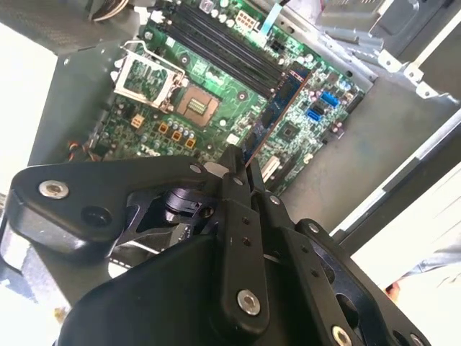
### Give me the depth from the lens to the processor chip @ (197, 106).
It's roughly 33.6 centimeters from the lens.

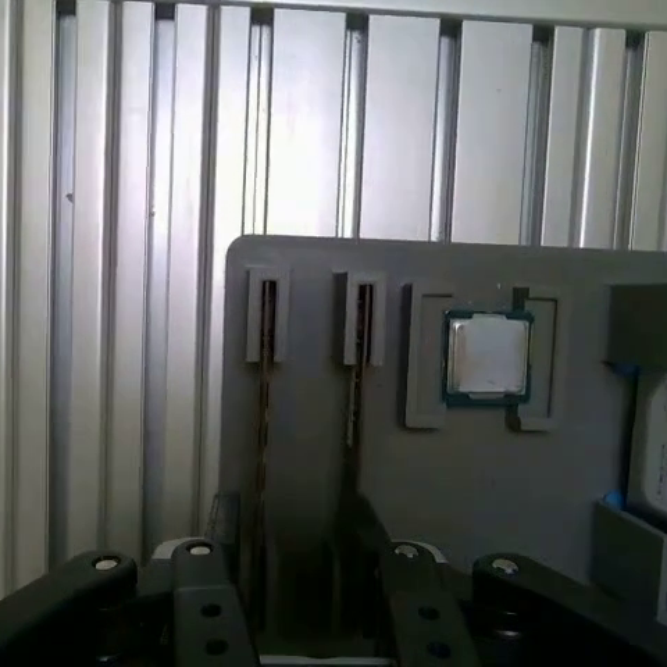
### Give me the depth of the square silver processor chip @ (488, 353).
It's roughly 21.4 centimeters from the lens.

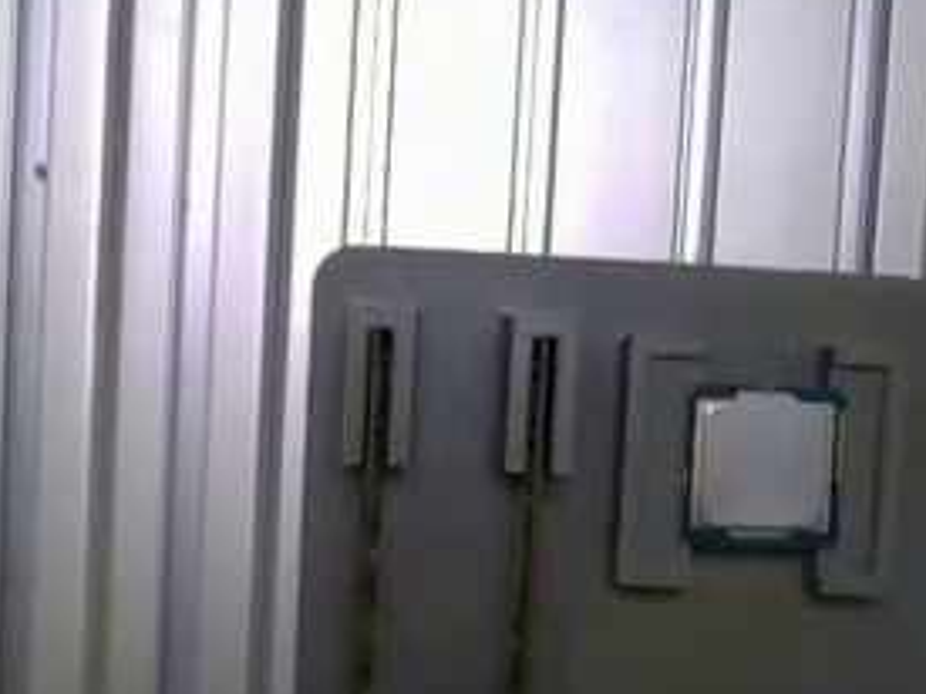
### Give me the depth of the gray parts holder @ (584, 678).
It's roughly 31.5 centimeters from the lens.

